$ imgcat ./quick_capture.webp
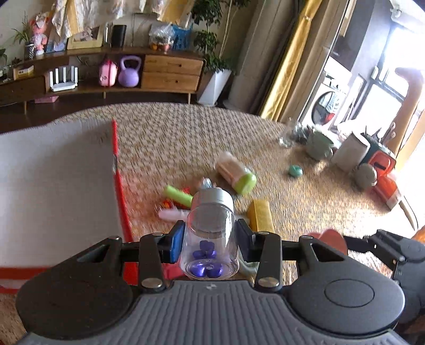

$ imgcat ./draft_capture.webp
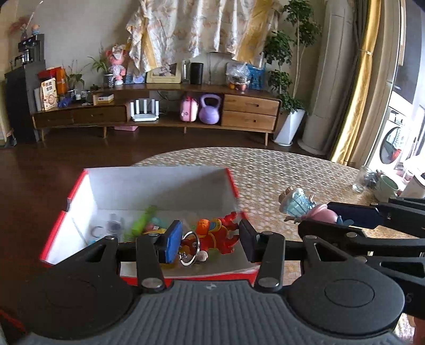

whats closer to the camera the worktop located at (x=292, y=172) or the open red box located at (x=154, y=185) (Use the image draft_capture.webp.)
open red box

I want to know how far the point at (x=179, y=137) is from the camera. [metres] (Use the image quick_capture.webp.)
0.471

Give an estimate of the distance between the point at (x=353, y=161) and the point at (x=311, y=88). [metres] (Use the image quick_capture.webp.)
1.353

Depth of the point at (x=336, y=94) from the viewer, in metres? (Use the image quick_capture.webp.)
1.887

